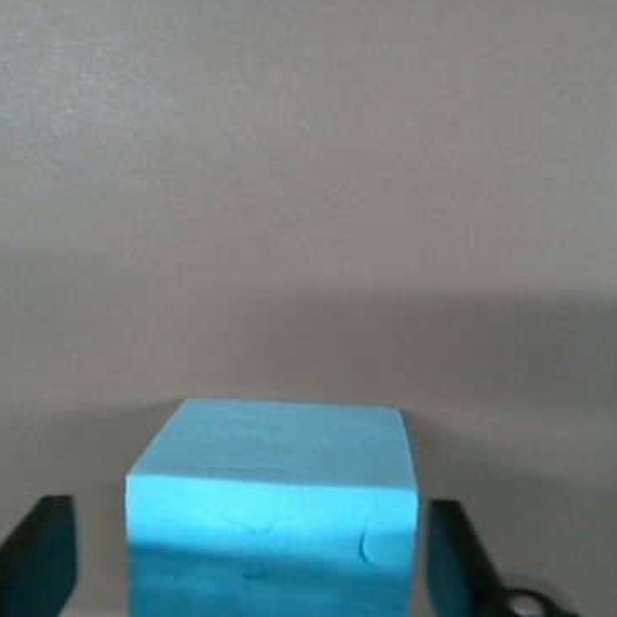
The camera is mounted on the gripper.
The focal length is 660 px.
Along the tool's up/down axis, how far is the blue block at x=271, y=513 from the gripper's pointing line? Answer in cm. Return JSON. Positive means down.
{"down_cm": -1.5}
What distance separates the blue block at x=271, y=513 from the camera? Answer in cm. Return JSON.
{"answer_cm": 13.5}
